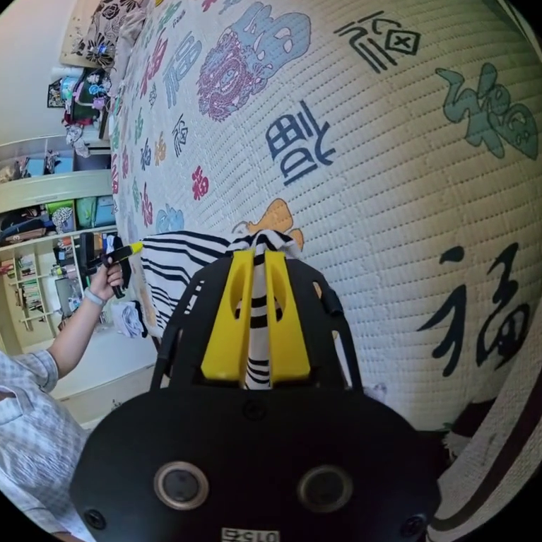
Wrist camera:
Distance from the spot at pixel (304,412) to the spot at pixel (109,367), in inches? 116.1in
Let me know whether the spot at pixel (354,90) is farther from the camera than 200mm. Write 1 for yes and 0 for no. 0
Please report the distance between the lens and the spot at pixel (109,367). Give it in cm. 182.8cm
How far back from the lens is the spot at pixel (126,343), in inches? 80.9in
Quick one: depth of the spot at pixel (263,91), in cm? 13.0cm
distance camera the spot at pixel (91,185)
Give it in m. 1.472m
